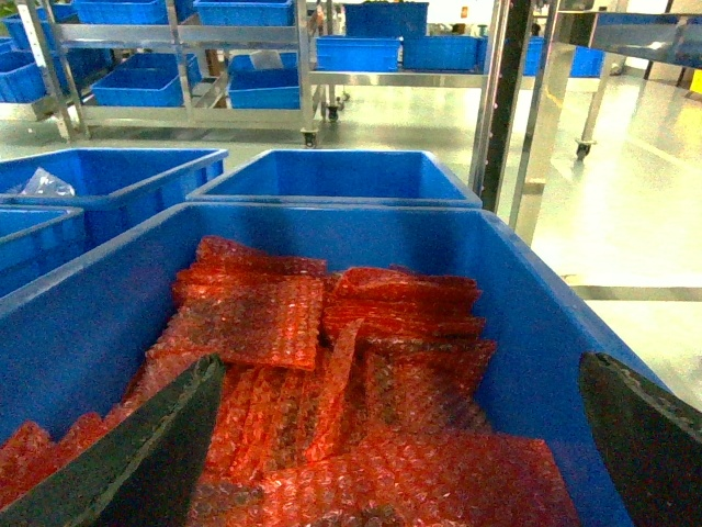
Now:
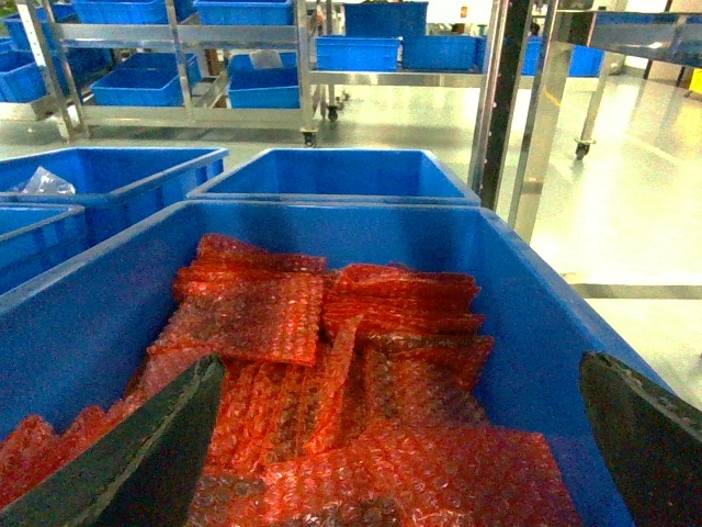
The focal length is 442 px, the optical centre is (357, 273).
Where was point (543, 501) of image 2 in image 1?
[546, 510]
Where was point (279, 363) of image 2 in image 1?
[278, 368]
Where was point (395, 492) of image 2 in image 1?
[396, 501]
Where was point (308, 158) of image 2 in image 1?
[308, 159]
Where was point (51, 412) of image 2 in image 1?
[47, 418]
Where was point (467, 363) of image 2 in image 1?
[468, 368]
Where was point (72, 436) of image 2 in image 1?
[68, 443]
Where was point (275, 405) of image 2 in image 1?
[275, 411]
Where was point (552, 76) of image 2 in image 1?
[553, 76]
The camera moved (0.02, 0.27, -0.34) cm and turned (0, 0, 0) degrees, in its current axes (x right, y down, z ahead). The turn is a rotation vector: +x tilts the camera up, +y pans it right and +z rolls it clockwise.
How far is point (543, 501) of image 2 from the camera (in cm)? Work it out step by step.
Match in image 1: (546, 510)
Lens distortion: small
With the camera's turn undone = (546, 510) rotated by (0, 0, 0) degrees = (546, 510)
Parallax in y = 510 - 501 = 9 px, too small to triangulate
Estimated depth ≈ 21.5 cm
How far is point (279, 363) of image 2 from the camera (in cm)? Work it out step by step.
Match in image 1: (278, 368)
Lens distortion: small
With the camera's turn undone = (278, 368) rotated by (0, 0, 0) degrees = (278, 368)
Parallax in y = 368 - 363 = 5 px, too small to triangulate
Estimated depth ≈ 34.3 cm
